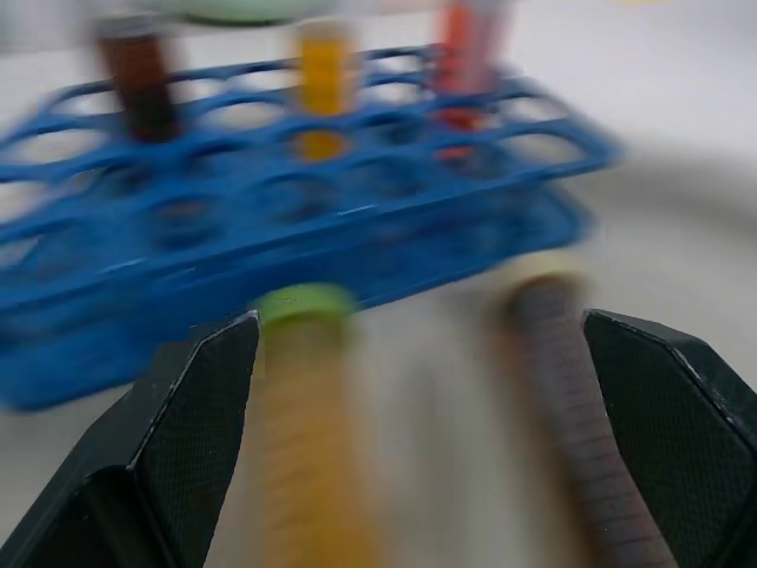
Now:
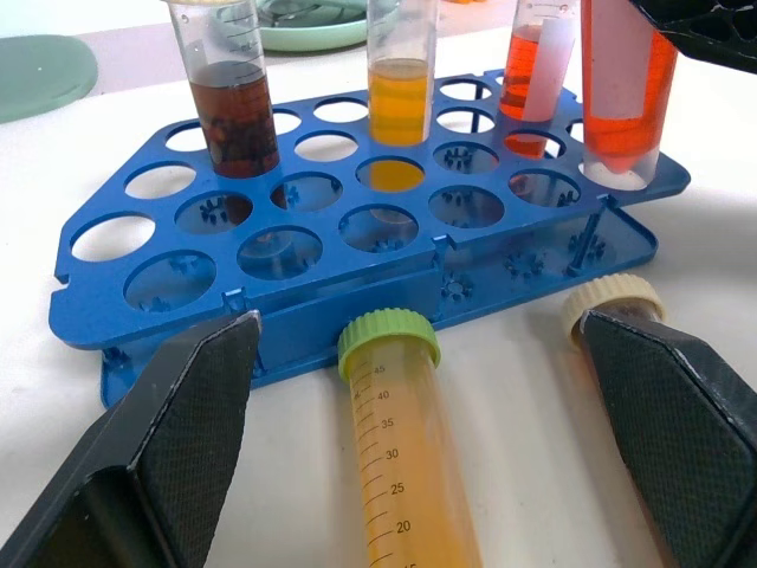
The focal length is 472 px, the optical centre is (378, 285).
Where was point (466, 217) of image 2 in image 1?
[396, 189]
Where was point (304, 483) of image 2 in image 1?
hidden
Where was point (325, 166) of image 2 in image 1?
[243, 134]
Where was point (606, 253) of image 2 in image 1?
[538, 231]
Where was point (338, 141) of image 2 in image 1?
[262, 109]
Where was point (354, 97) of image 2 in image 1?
[281, 65]
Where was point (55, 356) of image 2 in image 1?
out of view
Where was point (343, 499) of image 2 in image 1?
[252, 490]
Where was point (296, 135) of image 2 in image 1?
[214, 101]
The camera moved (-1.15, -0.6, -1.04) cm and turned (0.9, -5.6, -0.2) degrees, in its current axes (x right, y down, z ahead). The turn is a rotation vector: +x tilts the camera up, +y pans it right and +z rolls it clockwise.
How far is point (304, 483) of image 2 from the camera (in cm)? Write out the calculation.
Match in image 1: hidden, so can't triangulate
Depth ~ 14.4 cm
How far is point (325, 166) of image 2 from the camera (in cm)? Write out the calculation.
Match in image 1: (243, 134)
Lens distortion: small
With the camera's turn undone = (243, 134) rotated by (-0.9, 5.6, 0.2) degrees = (293, 145)
Parallax in x = 293 - 325 = -32 px
Pixels from centre = 293 - 378 = -85 px
Depth = (focal length * move right - pixels from centre * move ahead) / parallax = (472 * (-1.15) - (-85) * (-1.04)) / (-32) = (-542.8 - 88.4) / (-32) = -631.2 / (-32) = 19.7 cm
